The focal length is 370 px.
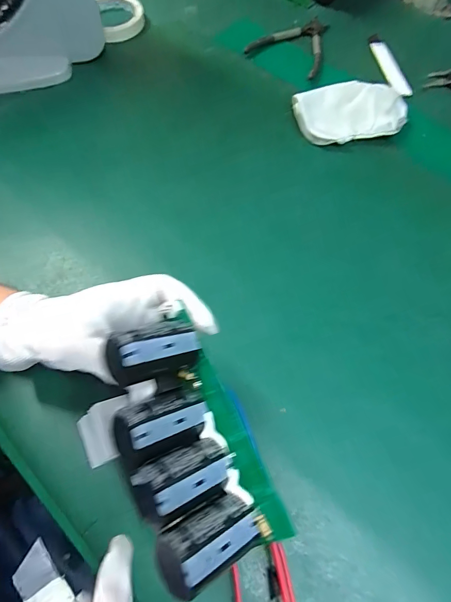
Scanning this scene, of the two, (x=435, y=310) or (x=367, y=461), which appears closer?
(x=367, y=461)

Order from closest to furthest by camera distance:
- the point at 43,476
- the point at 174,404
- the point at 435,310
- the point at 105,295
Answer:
1. the point at 174,404
2. the point at 105,295
3. the point at 43,476
4. the point at 435,310

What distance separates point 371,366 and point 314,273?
108 mm

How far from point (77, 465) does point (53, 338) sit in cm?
11.2

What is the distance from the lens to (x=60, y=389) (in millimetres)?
319

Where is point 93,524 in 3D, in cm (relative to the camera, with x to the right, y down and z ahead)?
(-9.9, 16.8, 27.5)

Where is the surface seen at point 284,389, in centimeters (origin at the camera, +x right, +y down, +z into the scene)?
(5.3, 7.9, 33.0)

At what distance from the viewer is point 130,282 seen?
267 mm

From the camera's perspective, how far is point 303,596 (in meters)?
0.261

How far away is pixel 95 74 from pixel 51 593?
56.6 centimetres

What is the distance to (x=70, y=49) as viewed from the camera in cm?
51.4

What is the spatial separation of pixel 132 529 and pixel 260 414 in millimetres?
131

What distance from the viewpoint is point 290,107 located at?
47.1cm

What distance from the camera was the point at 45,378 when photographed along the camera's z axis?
0.323m

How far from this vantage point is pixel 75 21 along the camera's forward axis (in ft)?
1.610

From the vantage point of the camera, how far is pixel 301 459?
0.307 meters

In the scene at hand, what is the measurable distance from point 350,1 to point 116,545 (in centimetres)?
79.0

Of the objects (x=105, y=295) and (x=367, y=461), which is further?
(x=367, y=461)

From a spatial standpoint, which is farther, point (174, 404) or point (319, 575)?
point (319, 575)

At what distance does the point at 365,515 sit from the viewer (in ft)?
0.932

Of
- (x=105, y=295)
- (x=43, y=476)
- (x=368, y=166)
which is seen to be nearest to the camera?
(x=105, y=295)

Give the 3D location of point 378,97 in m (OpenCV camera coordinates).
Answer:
(0.188, -0.250, 0.449)

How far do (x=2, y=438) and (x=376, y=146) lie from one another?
1.641 ft
